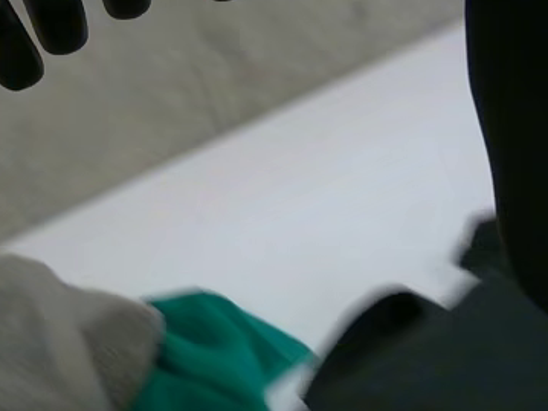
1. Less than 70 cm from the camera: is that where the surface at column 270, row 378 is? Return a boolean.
True
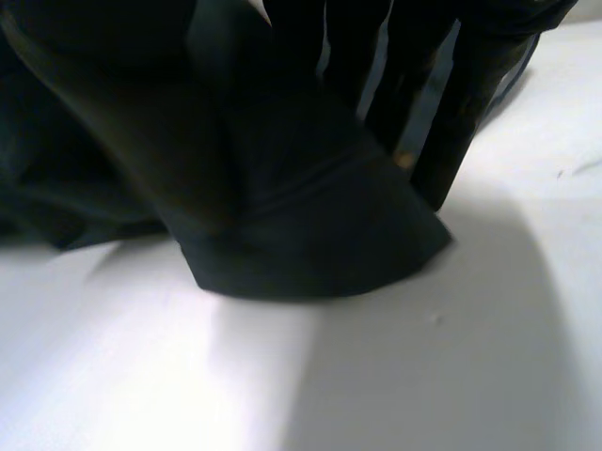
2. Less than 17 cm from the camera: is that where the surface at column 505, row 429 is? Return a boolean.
True
